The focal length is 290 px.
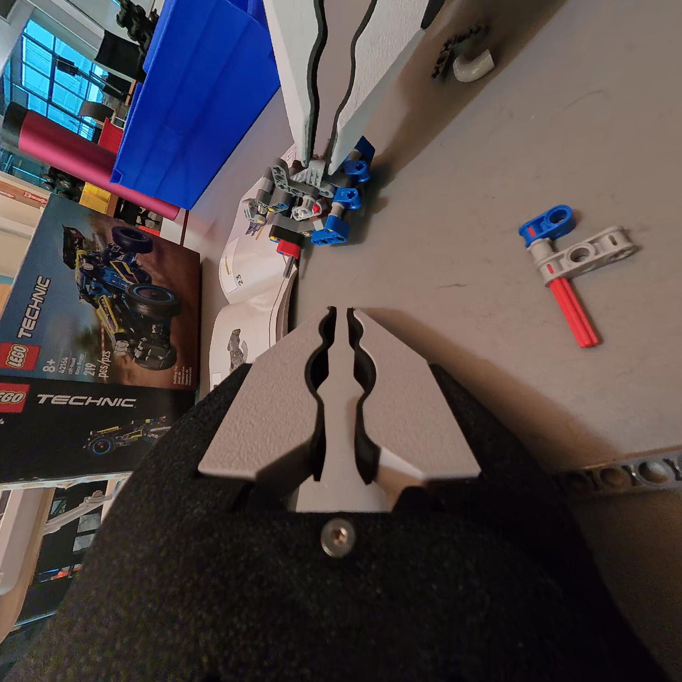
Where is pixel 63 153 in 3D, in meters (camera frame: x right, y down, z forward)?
(-0.409, -0.277, 0.422)

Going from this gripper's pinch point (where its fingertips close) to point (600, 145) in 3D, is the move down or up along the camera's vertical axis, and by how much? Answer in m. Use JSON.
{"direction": "up", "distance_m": 0.053}

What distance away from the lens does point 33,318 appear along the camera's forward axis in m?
0.221

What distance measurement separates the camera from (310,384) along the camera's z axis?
0.090 metres

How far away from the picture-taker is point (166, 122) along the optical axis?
0.332 m

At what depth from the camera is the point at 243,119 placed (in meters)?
0.341

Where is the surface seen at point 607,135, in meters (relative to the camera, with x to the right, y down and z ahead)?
(0.091, -0.070, 0.097)

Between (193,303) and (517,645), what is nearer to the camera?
(517,645)

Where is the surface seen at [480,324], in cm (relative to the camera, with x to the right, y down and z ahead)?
(5.5, -0.7, 11.4)

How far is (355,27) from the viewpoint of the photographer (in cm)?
22.9

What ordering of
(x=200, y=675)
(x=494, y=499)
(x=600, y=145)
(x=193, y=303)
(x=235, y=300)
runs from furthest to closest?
(x=193, y=303) > (x=235, y=300) > (x=600, y=145) > (x=494, y=499) > (x=200, y=675)

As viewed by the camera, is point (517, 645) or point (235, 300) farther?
point (235, 300)

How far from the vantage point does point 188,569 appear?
4.6 centimetres

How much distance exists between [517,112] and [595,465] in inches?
5.43

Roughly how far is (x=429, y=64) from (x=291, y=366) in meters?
0.191

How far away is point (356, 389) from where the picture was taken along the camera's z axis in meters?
0.150

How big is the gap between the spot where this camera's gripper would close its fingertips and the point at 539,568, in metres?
0.122

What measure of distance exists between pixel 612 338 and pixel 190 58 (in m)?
0.404

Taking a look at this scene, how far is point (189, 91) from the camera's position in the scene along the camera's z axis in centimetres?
30.5

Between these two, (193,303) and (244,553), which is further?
(193,303)

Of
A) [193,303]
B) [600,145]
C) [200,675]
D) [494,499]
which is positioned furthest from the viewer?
[193,303]

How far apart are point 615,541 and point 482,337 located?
0.068 metres

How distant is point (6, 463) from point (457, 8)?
1.253 ft

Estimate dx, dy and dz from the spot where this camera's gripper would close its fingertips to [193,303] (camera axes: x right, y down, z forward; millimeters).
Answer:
(-169, -28, 175)

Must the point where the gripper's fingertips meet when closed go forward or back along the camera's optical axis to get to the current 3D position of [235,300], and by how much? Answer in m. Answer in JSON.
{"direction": "forward", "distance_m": 0.119}

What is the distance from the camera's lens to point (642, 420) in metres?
0.078

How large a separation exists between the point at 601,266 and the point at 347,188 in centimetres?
11.9
